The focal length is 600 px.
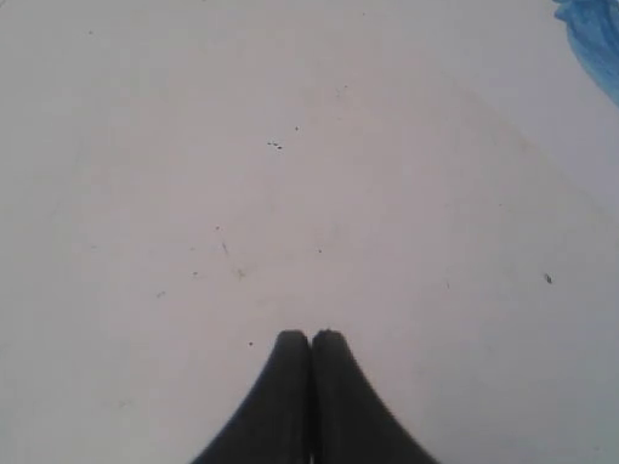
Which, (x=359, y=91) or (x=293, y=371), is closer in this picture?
(x=293, y=371)

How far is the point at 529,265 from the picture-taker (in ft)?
0.885

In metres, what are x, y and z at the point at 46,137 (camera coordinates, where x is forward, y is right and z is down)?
(0.341, -0.150, -0.054)

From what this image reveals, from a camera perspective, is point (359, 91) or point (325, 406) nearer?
point (325, 406)

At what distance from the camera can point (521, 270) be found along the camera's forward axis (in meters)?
0.269

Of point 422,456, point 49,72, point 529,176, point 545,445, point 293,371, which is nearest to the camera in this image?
point 422,456

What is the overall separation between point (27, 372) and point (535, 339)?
0.704 feet

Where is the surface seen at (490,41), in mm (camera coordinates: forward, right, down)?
(357, 108, -113)

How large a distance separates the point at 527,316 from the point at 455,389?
0.151 ft

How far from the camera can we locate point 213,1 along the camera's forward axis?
40.8 cm

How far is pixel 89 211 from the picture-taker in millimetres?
307

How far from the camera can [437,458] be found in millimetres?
227

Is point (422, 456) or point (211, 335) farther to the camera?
point (211, 335)

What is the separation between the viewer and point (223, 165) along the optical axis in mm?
318

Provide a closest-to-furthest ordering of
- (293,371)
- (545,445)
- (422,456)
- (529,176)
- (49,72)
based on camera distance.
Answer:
(422,456)
(293,371)
(545,445)
(529,176)
(49,72)

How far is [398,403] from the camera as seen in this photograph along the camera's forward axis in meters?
0.239

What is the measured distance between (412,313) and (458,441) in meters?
0.055

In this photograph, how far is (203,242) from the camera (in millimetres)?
290

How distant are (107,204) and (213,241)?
0.063 metres

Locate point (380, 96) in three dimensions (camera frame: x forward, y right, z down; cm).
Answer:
(33.9, 4.0, -7.7)

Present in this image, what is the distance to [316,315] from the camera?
0.865ft

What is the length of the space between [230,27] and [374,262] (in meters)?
0.204

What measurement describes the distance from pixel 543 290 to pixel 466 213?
0.050 meters
